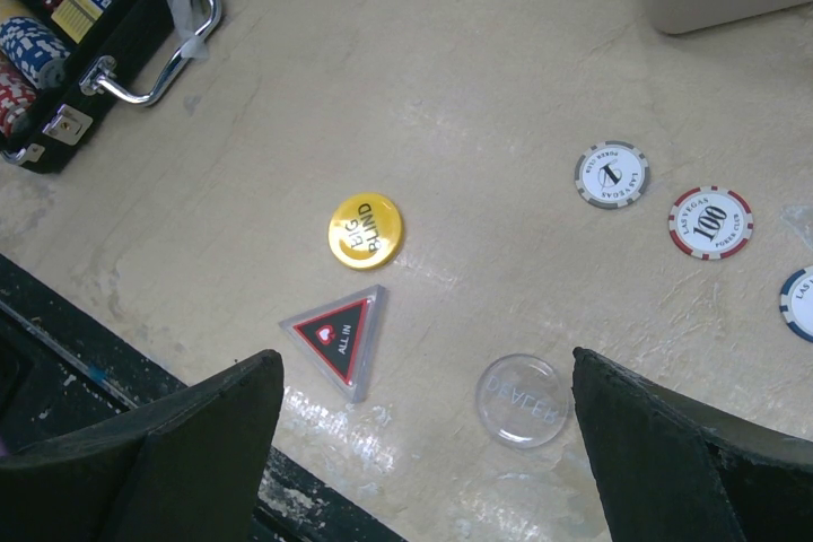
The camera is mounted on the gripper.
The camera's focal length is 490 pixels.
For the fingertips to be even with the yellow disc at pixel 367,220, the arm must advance 15.7cm.
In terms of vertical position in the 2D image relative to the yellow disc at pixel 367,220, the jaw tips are further down.
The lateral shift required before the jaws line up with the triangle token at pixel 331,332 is 5.9cm left.
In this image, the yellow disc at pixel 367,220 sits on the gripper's left.
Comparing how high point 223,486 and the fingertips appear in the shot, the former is lower.
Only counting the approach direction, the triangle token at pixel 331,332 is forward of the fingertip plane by 9.9cm.
